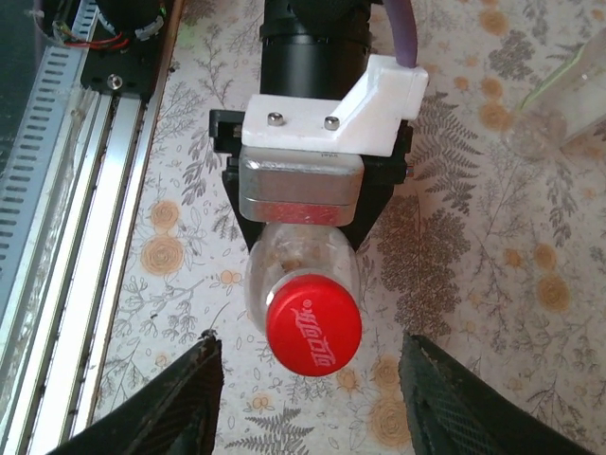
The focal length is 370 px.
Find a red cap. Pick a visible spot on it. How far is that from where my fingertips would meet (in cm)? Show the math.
Where the fingertips would meet: pixel (312, 354), depth ≈ 9.6 cm
Red cap: pixel (313, 323), depth ≈ 10.9 cm
Forward = object depth − fingertip depth = 10.9 − 9.6 = 1.3 cm
Right of the fingertips ≈ 0.1 cm
Down from the fingertips ≈ -0.5 cm
Total distance = √(forward² + right² + down²) = √(1.3² + 0.1² + (-0.5)²) = 1.4 cm
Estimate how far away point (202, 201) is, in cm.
37.2
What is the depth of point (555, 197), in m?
0.42
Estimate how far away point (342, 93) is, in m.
0.18
